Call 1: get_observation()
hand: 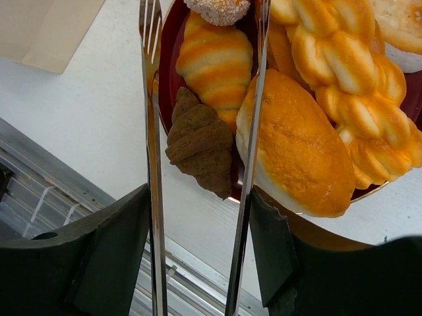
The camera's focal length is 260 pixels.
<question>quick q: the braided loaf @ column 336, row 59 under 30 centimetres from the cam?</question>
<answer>yes</answer>
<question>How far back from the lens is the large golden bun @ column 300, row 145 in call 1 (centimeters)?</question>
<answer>about 20.7 centimetres</answer>
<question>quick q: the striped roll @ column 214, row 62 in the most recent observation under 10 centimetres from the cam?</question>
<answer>no</answer>
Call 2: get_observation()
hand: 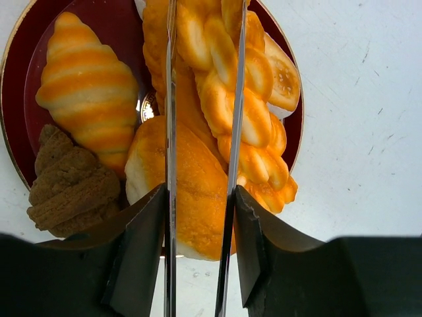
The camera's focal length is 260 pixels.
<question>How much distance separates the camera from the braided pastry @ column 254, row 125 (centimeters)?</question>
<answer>about 18.9 centimetres</answer>
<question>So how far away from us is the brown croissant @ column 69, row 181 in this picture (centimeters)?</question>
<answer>about 20.0 centimetres</answer>
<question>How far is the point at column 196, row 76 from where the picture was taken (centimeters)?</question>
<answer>about 18.8 centimetres</answer>
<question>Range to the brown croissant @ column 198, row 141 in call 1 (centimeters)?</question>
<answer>about 24.4 centimetres</answer>
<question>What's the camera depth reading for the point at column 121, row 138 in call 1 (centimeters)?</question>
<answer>about 34.1 centimetres</answer>
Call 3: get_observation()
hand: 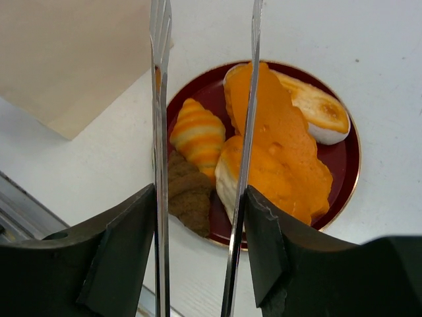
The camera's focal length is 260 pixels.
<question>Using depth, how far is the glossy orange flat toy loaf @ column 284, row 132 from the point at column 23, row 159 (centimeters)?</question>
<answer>about 43.6 centimetres</answer>
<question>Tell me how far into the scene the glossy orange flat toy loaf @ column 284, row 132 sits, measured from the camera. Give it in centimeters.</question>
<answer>about 33.2 centimetres</answer>
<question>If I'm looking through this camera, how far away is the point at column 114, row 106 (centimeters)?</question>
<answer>about 46.0 centimetres</answer>
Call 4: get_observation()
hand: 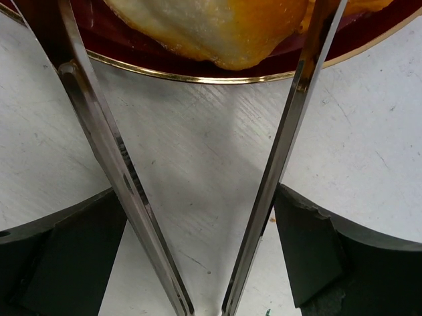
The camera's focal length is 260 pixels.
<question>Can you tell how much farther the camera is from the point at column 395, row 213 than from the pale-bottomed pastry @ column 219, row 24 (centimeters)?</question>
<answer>about 10.8 centimetres</answer>
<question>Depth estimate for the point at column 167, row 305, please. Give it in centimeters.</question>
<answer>about 17.8 centimetres</answer>
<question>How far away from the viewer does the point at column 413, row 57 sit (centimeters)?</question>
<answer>about 15.7 centimetres</answer>
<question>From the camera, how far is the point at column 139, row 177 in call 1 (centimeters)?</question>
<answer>about 34.3 centimetres</answer>
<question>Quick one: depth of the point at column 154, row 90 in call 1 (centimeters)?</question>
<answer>about 15.1 centimetres</answer>
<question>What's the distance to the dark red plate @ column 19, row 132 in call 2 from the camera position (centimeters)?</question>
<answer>about 22.5 centimetres</answer>
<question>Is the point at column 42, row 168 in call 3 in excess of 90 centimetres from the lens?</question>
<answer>no</answer>
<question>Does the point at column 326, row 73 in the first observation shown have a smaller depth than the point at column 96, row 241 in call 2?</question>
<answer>no</answer>
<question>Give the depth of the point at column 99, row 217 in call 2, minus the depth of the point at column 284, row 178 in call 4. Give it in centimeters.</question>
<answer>4.4 centimetres</answer>
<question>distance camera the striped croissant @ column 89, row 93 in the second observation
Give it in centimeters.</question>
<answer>about 20.8 centimetres</answer>
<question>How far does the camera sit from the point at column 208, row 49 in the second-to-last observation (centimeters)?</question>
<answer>about 47.8 centimetres</answer>
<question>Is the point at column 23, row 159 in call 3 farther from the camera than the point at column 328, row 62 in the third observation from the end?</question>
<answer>yes</answer>
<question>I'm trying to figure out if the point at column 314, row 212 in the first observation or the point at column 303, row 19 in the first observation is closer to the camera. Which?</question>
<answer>the point at column 303, row 19 in the first observation</answer>
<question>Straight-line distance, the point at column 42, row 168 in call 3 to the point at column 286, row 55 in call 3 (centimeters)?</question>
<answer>about 46.5 centimetres</answer>
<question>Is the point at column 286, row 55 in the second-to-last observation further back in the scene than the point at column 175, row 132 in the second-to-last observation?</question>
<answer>yes</answer>
